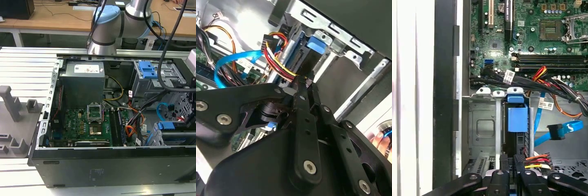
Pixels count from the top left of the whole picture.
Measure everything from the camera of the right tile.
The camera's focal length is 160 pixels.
**Tell me the distance between the camera and the disk at x=517, y=120. (in cm)**
17.3

**How far back from the lens is the spot at pixel x=398, y=128? (in cm)**
34.9

**I'd like the distance from the camera to the spot at pixel x=503, y=143. (in cm)**
17.8

**Pick the farther one: the spot at pixel x=441, y=110 or the spot at pixel x=396, y=56.**
spot at pixel x=396, y=56

